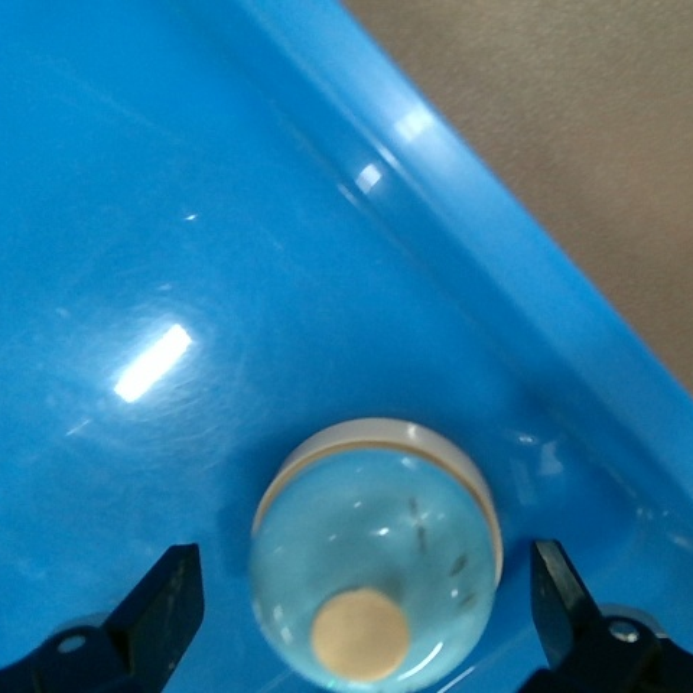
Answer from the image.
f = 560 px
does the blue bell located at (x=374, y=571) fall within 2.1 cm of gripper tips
No

